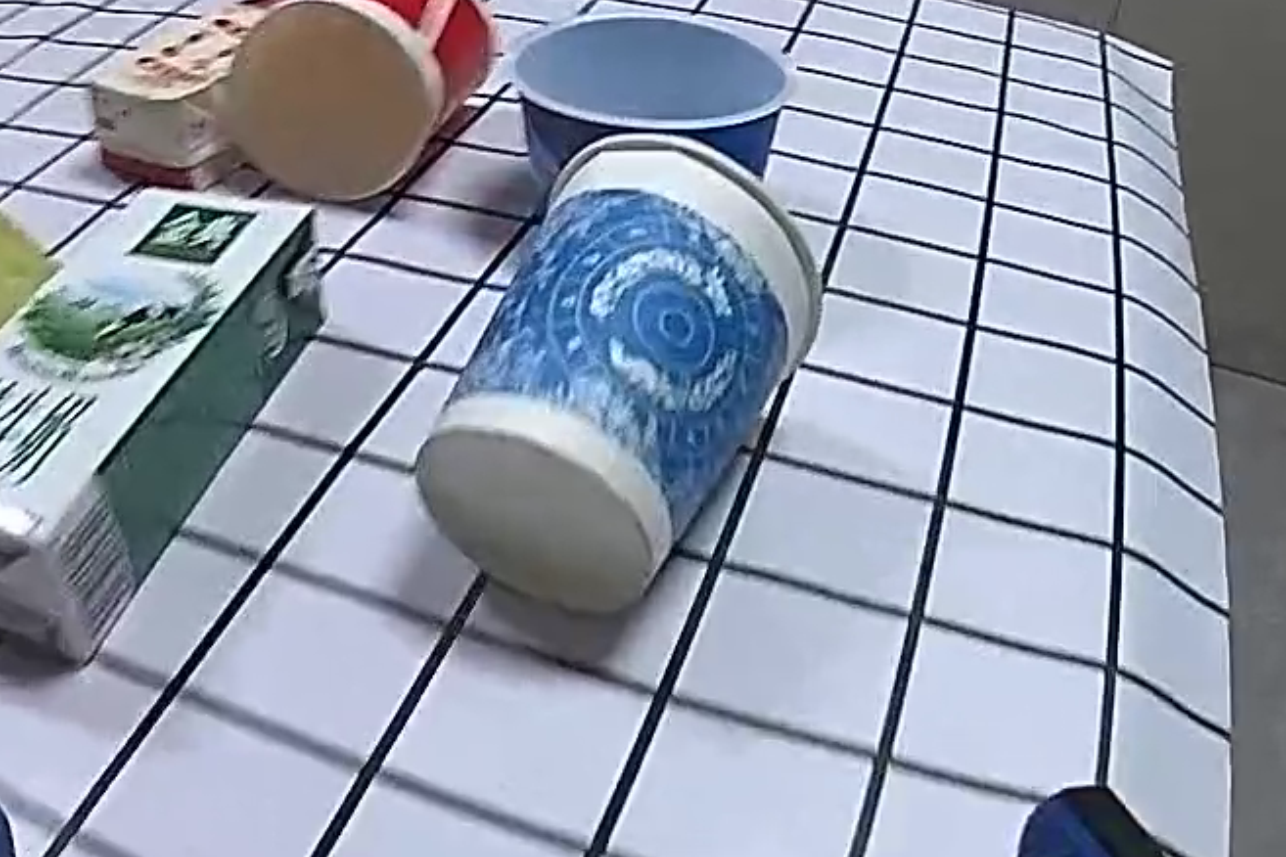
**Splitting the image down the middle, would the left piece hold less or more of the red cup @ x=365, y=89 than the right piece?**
more

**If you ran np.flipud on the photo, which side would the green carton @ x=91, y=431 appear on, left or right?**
left

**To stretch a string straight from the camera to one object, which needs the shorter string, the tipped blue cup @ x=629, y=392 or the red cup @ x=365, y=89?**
the tipped blue cup

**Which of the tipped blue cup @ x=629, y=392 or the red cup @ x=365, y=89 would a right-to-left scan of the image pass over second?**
the red cup

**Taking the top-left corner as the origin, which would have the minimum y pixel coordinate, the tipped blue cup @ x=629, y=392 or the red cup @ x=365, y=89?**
the red cup

